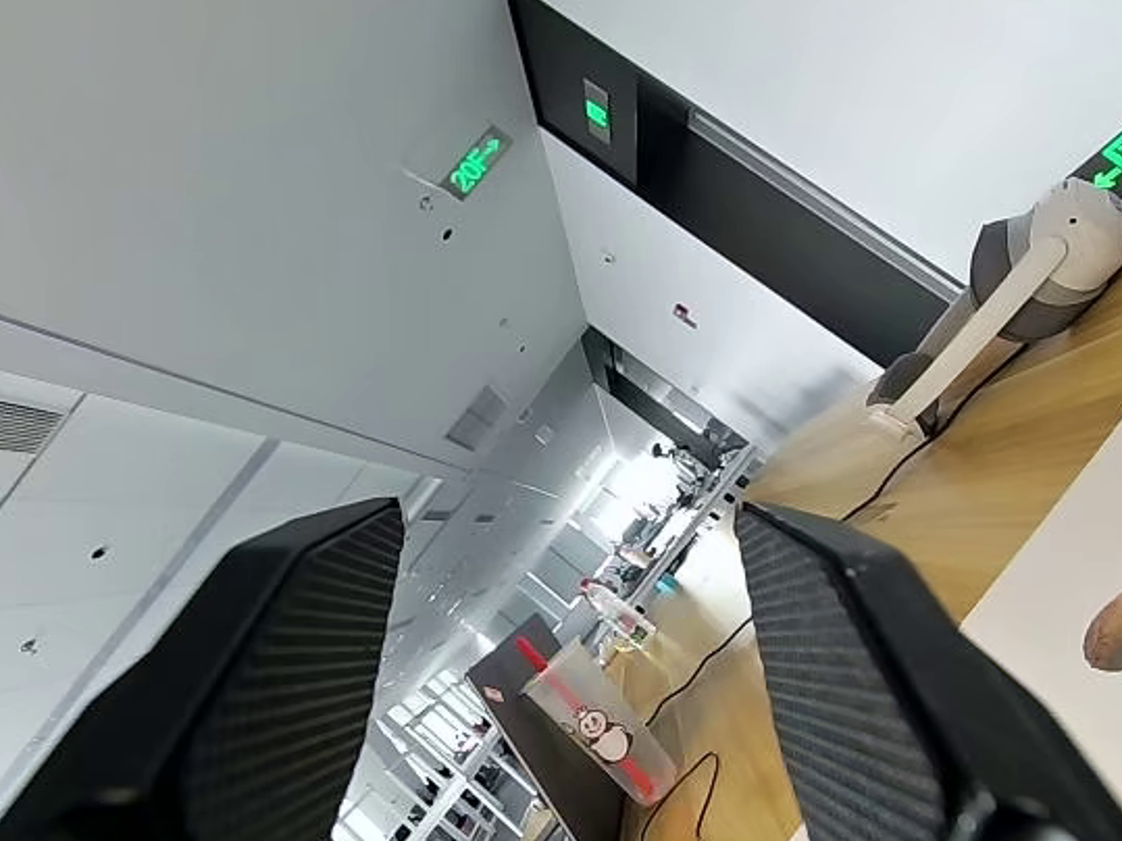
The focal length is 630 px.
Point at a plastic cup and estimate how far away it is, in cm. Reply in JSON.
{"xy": [575, 692], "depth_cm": 65.7}
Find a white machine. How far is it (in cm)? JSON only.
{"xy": [1043, 263], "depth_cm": 55.0}
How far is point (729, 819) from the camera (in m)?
0.495
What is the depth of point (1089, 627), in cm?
29.1
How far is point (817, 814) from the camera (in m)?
0.078
